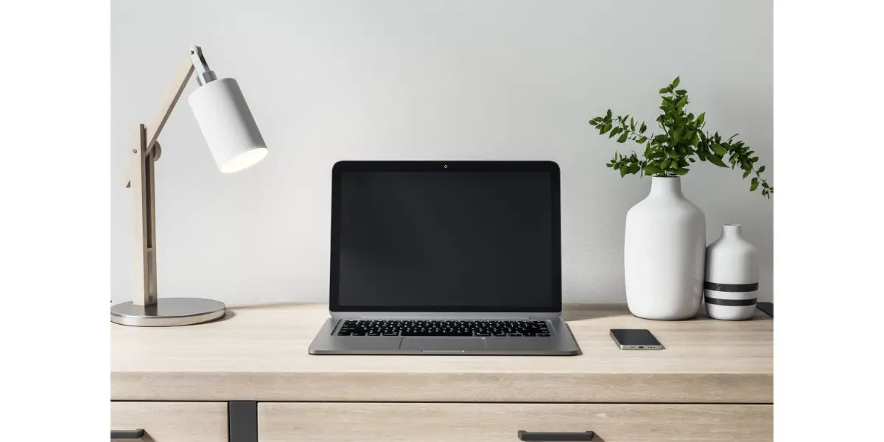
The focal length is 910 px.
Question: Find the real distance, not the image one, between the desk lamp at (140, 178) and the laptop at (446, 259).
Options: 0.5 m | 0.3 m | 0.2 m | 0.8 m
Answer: 0.5 m

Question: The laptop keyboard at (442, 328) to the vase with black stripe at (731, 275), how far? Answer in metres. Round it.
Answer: 0.4 m

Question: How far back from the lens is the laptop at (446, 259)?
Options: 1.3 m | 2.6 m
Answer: 1.3 m

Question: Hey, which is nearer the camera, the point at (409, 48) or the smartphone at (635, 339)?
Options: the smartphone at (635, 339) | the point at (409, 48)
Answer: the smartphone at (635, 339)

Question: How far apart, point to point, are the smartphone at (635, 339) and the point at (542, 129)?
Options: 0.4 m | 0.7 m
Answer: 0.4 m

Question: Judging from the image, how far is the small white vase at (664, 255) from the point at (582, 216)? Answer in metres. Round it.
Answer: 0.2 m

